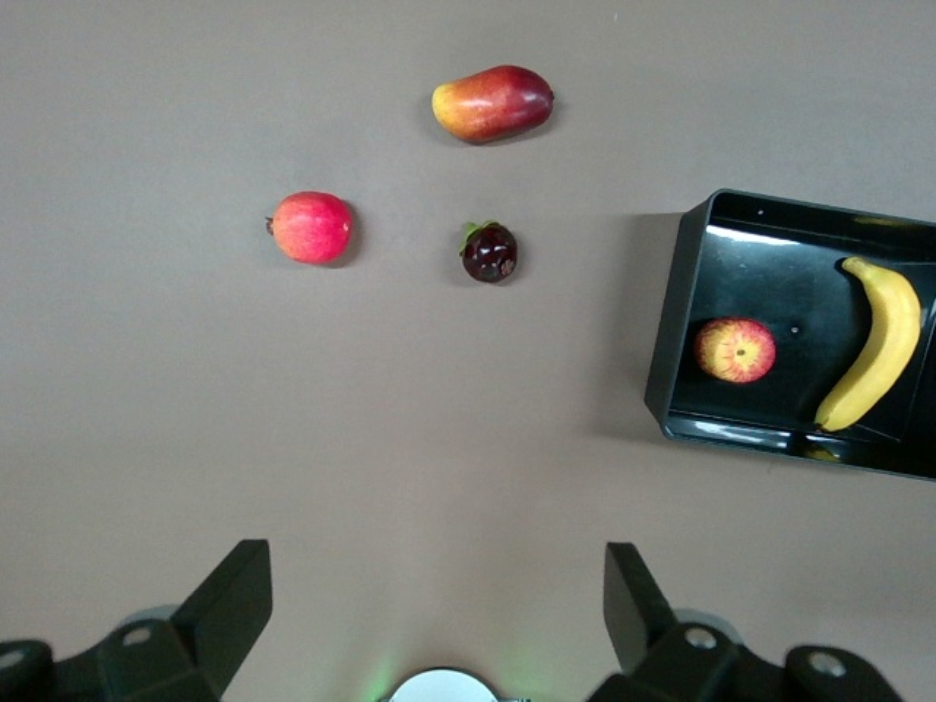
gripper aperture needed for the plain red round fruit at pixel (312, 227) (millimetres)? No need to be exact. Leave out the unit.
88
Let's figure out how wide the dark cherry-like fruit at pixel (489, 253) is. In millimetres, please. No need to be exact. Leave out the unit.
57
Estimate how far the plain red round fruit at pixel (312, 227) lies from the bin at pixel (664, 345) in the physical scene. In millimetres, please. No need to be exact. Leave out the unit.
380
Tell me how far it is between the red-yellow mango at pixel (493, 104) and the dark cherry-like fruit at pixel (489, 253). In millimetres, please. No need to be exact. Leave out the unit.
145
